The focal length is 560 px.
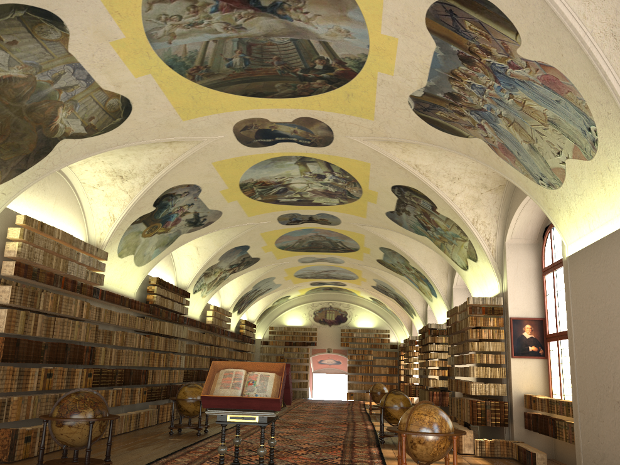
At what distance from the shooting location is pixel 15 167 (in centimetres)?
1081

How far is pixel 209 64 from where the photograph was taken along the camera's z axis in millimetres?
10582

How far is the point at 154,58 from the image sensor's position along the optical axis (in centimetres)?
1011

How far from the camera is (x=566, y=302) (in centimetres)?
1009

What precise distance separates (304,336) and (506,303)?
25760 mm

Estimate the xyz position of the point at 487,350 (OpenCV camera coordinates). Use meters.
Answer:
(4.42, 2.93, 13.74)

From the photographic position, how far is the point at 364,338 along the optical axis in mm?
38432

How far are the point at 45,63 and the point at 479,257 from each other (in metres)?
11.3

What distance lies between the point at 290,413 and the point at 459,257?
11217 millimetres

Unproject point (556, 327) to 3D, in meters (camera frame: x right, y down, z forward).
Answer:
(5.72, 2.20, 12.80)

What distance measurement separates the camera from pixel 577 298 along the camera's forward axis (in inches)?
370

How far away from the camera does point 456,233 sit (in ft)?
51.3

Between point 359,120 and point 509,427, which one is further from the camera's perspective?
point 509,427

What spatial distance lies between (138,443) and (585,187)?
37.1 feet

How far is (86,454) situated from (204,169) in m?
8.23

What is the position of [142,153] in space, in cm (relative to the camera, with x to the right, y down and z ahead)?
(-412, -195, 1378)

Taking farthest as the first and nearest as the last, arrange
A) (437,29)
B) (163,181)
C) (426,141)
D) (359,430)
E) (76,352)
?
(359,430)
(163,181)
(76,352)
(426,141)
(437,29)

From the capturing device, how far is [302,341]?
39.5 meters

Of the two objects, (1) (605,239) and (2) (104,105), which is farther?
(2) (104,105)

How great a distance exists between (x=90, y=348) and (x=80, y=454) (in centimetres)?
317

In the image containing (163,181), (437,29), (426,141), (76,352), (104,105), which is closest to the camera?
(437,29)

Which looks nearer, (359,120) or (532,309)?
(359,120)

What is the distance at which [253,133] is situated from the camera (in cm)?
1362
